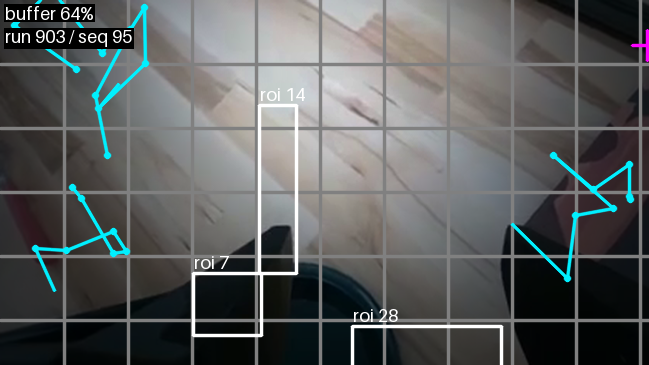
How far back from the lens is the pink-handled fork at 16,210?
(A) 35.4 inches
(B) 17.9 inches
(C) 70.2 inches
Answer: (B) 17.9 inches
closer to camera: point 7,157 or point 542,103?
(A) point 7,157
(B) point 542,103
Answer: (B) point 542,103
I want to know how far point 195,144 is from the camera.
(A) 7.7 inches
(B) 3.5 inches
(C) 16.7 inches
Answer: (C) 16.7 inches
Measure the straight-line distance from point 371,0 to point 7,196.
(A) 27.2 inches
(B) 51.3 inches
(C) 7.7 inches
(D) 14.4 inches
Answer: (D) 14.4 inches
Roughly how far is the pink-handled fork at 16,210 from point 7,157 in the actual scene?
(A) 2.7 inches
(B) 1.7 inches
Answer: (A) 2.7 inches
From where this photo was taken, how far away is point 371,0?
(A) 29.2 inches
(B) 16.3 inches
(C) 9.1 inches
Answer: (B) 16.3 inches
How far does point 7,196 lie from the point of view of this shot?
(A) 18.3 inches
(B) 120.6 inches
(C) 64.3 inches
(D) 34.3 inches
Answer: (A) 18.3 inches
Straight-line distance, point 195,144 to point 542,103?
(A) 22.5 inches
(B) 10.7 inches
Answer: (B) 10.7 inches
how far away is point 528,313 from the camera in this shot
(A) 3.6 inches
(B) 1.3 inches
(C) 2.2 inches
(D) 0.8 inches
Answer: (A) 3.6 inches
